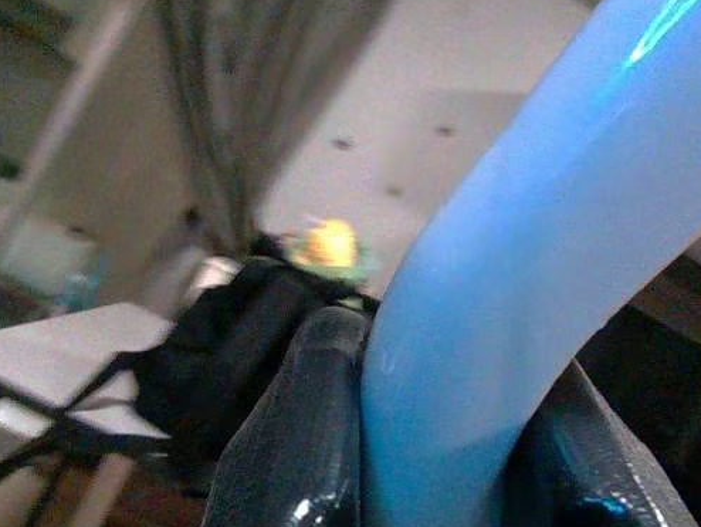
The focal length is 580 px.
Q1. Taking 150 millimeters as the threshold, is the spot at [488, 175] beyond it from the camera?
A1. no

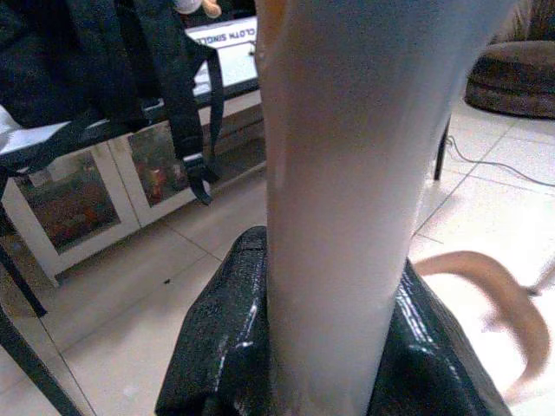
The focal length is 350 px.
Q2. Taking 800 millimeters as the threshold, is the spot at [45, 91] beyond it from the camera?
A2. no

